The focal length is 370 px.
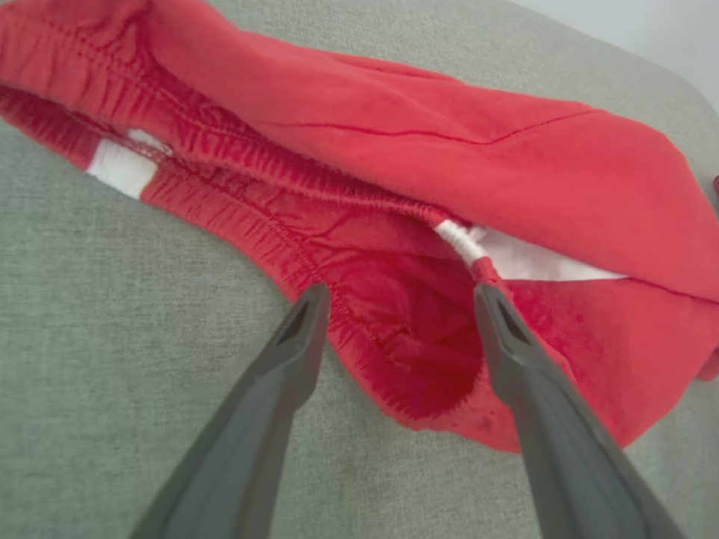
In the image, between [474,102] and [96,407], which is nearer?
[96,407]

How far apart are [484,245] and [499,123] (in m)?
0.050

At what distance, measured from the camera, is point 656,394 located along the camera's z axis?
13.7 centimetres

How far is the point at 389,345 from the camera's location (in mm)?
140

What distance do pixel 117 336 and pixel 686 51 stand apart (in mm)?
890

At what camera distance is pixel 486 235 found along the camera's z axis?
0.133 metres

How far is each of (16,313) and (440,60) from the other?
0.246 metres

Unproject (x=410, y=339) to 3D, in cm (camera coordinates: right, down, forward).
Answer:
(2.0, 2.7, 14.0)

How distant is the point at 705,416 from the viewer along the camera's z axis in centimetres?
21.4

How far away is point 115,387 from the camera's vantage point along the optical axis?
11.2 centimetres

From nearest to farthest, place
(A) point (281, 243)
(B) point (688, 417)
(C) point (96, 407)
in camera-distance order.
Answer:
(C) point (96, 407) → (A) point (281, 243) → (B) point (688, 417)

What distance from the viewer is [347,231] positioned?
138 millimetres

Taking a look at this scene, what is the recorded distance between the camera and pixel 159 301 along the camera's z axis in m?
0.124

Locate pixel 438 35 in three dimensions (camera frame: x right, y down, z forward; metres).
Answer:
(0.054, -0.159, 0.244)

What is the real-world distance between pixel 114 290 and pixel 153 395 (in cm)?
3.6

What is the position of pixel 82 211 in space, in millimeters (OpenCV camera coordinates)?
(-91, -19, 125)

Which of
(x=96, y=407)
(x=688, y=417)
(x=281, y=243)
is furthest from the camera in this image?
(x=688, y=417)

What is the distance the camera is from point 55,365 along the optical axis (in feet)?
0.358

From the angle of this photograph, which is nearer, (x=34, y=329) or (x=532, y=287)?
(x=34, y=329)

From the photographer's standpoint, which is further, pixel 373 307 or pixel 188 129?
pixel 373 307

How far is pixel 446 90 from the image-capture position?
0.465 ft

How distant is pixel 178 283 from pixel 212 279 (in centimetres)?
1.1

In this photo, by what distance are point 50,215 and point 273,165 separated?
0.073m
